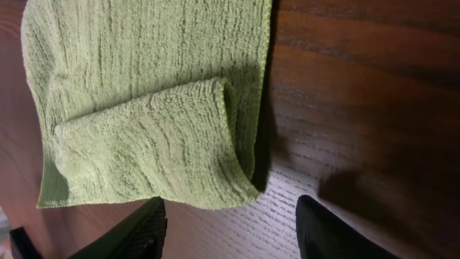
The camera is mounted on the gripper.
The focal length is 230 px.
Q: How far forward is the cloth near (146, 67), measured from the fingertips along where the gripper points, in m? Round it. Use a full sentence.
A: The along-axis distance from the fingertips to the cloth near (146, 67) works out to 0.09 m.
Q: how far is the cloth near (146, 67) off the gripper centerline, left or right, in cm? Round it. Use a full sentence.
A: Lining my fingers up with the cloth near (146, 67) takes a sideways move of 6 cm left.
